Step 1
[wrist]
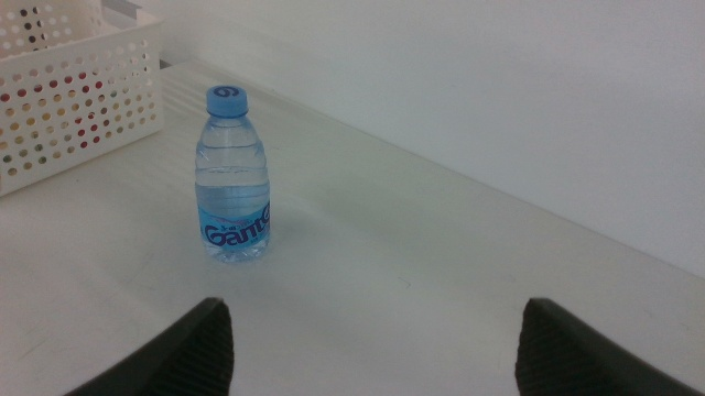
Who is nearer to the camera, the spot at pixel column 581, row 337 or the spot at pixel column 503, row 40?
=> the spot at pixel column 581, row 337
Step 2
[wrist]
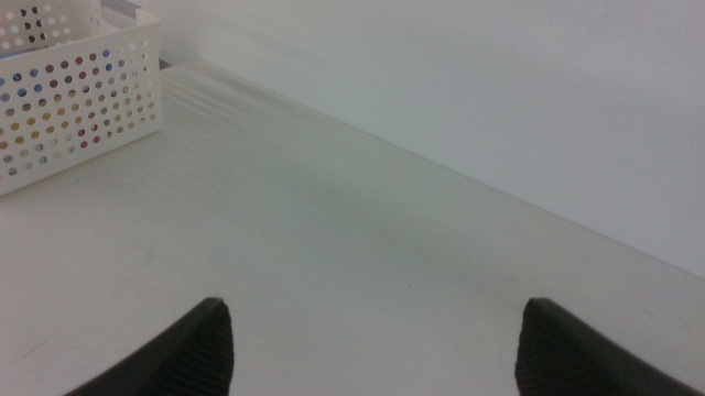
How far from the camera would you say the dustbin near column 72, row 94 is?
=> ~532 mm
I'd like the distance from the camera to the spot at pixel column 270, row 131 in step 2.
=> ~689 mm
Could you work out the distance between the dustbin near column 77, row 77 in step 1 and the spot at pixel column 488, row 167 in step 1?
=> ~474 mm
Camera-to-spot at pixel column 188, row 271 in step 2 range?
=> ~476 mm
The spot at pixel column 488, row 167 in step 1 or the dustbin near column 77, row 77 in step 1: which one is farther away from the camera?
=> the spot at pixel column 488, row 167 in step 1
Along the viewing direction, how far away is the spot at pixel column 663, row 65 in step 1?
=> ~462 mm
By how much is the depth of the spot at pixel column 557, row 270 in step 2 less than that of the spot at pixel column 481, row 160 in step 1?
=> 104 mm
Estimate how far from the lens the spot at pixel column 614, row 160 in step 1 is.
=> ~530 mm
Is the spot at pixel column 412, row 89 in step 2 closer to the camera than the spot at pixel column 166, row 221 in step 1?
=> no
